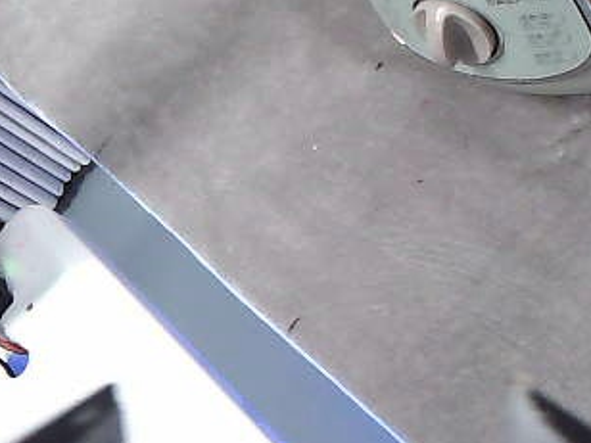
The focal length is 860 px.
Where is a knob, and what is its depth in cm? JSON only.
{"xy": [457, 35], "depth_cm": 36.8}
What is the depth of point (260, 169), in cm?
51.3
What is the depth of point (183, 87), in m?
0.58
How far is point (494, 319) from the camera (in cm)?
40.2
